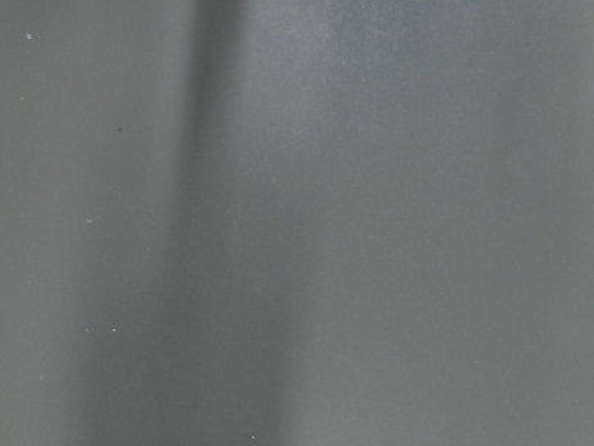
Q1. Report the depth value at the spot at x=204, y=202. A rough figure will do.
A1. Its depth is about 32 cm.

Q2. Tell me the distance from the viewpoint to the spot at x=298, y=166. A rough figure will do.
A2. The spot at x=298, y=166 sits about 32 cm away.

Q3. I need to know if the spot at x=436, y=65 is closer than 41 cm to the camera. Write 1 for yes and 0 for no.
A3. 1

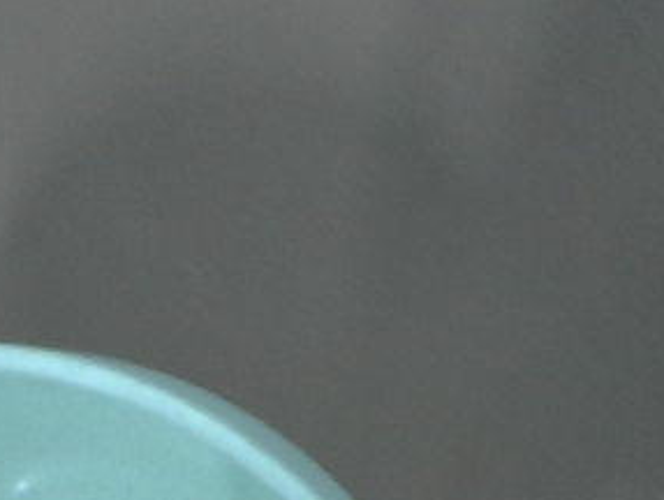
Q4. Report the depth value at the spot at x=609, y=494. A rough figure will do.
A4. Its depth is about 21 cm.

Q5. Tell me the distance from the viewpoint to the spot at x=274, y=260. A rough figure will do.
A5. The spot at x=274, y=260 sits about 23 cm away.

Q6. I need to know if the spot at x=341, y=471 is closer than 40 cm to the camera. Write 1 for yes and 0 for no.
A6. 1

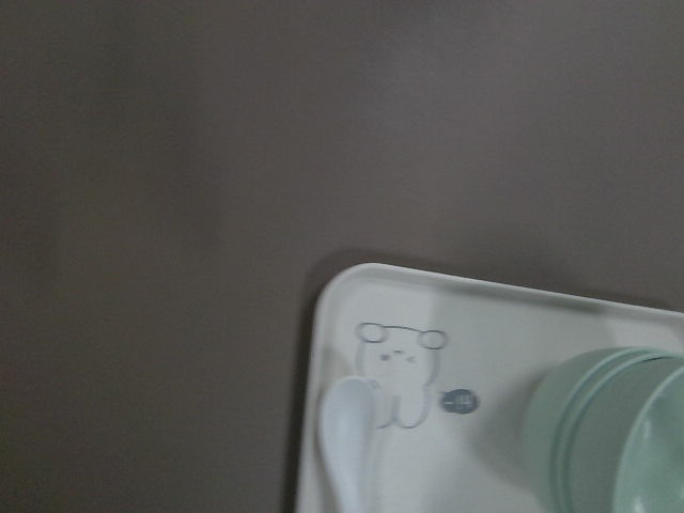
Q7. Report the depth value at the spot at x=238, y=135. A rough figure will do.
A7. Its depth is about 27 cm.

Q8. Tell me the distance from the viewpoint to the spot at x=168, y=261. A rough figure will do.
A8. The spot at x=168, y=261 sits about 26 cm away.

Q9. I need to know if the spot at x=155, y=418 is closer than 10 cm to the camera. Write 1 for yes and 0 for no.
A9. 0

